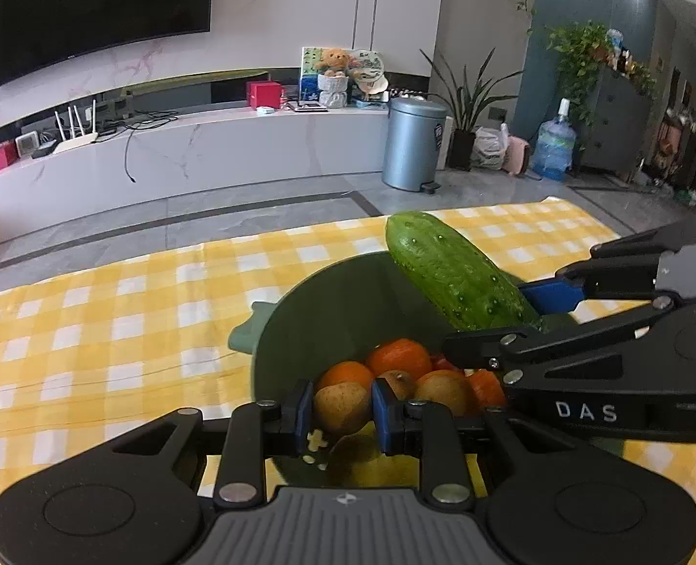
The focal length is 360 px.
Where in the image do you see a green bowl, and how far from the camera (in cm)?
[344,307], 22.6 cm

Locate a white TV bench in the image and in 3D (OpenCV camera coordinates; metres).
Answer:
[199,147], at (-0.601, -0.555, 1.318)

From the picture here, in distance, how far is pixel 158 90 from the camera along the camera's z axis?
4.333 ft

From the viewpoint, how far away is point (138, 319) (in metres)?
0.276

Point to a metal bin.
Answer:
(412,142)

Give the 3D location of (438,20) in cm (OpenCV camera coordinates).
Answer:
(49.8, -145.5, 157.7)

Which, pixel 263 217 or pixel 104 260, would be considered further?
pixel 263 217

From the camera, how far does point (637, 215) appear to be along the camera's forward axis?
2.058 metres

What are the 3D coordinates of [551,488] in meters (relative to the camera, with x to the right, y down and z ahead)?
(0.039, 0.038, 0.052)

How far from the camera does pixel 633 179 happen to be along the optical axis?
278.1cm

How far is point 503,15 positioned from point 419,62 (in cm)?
74.8

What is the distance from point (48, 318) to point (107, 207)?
1282mm

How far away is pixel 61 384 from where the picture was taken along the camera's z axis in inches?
8.28

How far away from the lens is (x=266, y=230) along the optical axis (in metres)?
1.220

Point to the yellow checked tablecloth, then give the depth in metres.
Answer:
(101, 317), 0.272 metres

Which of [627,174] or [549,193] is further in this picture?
[627,174]

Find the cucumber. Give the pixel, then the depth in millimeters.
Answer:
(451, 268), 160 millimeters

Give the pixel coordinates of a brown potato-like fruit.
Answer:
[342,407]

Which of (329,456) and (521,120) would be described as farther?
(521,120)

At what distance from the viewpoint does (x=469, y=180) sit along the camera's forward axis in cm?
182.5

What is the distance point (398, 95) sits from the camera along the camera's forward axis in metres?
1.699

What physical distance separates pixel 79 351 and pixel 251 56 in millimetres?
1596

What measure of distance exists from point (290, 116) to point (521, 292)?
1.462 metres
